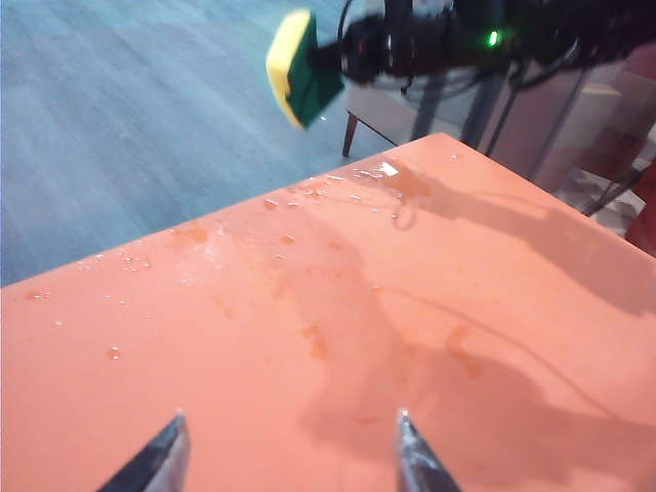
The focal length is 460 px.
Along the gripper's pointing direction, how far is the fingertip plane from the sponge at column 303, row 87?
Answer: 43.9 cm
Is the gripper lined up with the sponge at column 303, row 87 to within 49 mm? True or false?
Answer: true
